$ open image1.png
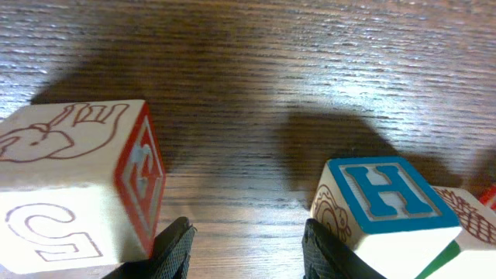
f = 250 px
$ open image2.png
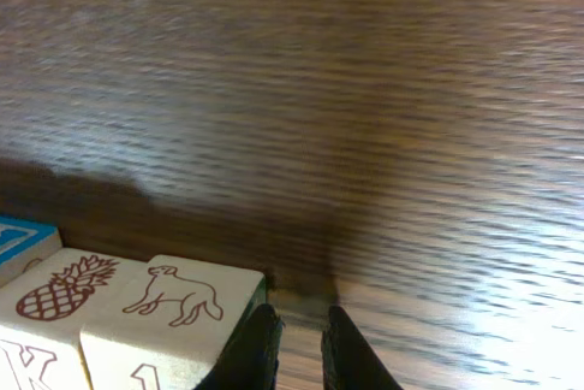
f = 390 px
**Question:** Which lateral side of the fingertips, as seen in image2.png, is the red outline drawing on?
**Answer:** Left.

